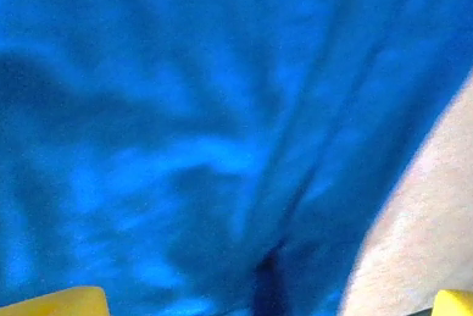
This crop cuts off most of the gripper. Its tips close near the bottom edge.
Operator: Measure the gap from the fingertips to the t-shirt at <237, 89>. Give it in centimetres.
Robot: Around 10.2 cm, I'd say.
